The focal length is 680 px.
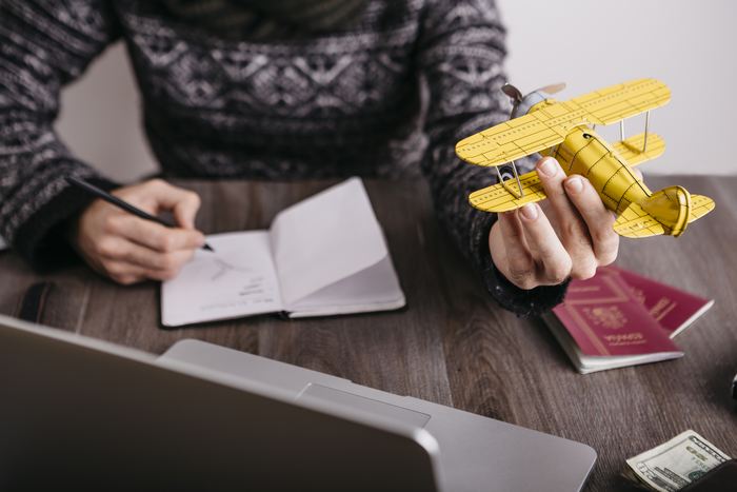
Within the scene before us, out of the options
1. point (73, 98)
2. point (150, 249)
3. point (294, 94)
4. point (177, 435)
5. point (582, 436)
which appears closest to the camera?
point (177, 435)

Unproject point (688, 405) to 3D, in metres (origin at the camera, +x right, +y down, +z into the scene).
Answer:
(0.36, 0.18, 0.76)

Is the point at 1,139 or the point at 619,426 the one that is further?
the point at 1,139

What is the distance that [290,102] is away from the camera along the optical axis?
1.23 metres

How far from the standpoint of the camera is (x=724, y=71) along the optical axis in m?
1.70

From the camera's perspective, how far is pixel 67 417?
0.46 meters

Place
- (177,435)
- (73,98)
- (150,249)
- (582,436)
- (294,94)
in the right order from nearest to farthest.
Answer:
(177,435), (582,436), (150,249), (294,94), (73,98)

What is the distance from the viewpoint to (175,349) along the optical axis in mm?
829

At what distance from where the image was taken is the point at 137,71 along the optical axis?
4.18 feet

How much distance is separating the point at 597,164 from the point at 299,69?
2.35ft

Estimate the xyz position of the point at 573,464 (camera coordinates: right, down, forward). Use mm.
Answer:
(205, 218, 679)

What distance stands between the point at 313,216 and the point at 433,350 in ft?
0.97

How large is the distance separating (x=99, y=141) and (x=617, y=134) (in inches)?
58.1

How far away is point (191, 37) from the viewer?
118 cm

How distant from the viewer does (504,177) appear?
2.33ft

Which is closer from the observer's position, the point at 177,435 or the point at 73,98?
the point at 177,435

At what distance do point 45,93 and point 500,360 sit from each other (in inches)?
34.7

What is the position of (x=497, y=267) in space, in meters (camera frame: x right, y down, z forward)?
(0.15, 0.03, 0.81)

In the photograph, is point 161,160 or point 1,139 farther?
point 161,160

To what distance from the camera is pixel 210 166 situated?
1.33 m

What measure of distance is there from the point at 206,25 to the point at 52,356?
33.7 inches

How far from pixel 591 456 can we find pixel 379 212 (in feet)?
1.66

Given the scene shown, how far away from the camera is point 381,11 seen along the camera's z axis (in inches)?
46.6
